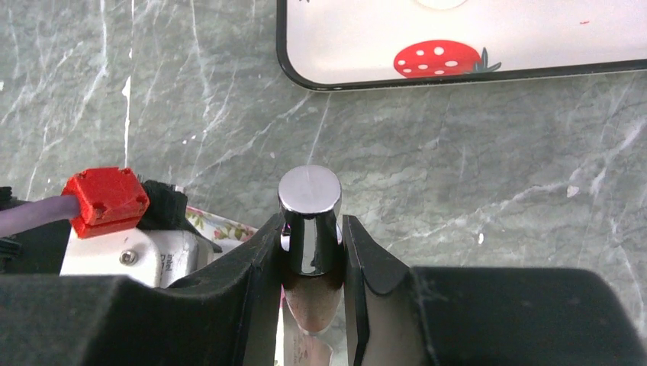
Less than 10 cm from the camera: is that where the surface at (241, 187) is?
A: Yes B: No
B

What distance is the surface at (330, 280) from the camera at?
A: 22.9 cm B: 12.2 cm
B

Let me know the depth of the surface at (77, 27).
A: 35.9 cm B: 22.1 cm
A

